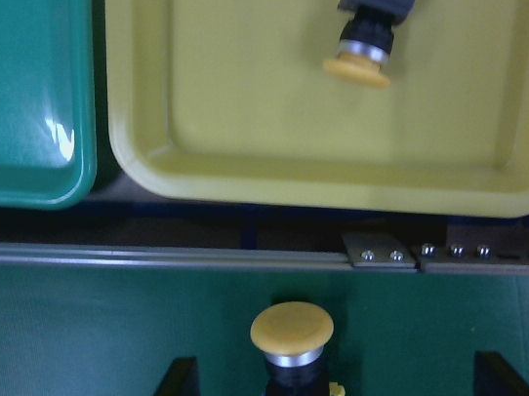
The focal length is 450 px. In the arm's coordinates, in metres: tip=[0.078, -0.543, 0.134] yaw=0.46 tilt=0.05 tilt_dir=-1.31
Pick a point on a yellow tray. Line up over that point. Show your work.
Yellow tray: at (226, 112)
Where the gripper would land: (324, 291)
Error right in the picture ≈ -0.056 m
Error up in the picture ≈ 0.092 m
Picture right, in the arm's axes = (cos(yaw), sin(yaw)) = (cos(0.46), sin(0.46)) = (0.896, 0.444)
Picture up, in the arm's axes = (-sin(yaw), cos(yaw)) = (-0.444, 0.896)
Move = error right * picture right + error up * picture up = -0.056 * (0.896, 0.444) + 0.092 * (-0.444, 0.896) = (-0.091, 0.058) m
Goal = tip + move = (0.078, -0.543) + (-0.091, 0.058) = (-0.013, -0.485) m
Distance to move = sqrt((-0.091)^2 + 0.058^2) = 0.108 m
Lined up before moving (within 0.02 m)? 0.108 >= 0.02, so no
